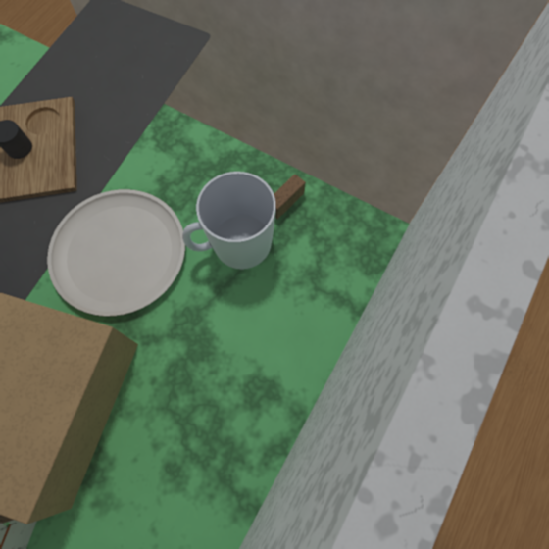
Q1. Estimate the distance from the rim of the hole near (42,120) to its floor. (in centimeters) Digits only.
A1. 0.7

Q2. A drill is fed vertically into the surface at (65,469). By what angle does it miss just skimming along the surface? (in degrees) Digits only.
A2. 0

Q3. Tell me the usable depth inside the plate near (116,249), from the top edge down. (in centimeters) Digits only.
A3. 1.2

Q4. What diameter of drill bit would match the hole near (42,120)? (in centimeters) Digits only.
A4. 5.2

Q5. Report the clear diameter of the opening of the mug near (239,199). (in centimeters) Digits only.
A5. 8.9

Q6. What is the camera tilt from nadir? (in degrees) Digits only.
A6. 20

